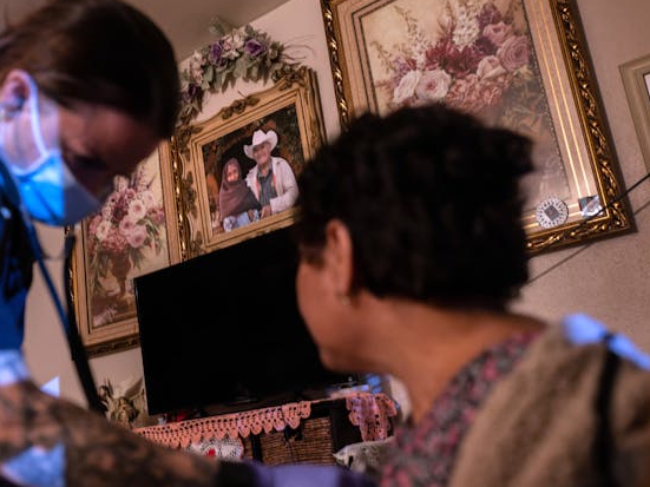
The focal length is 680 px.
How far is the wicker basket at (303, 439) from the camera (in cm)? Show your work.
Edges: (252, 459), (347, 409)
Actual size ≈ 35.0 cm
Apparent size = √((347 - 252)² + (459 - 409)²) = 107 px
Distance = focal length × actual size / apparent size = 680 × 35.0 / 107 = 222.4 cm
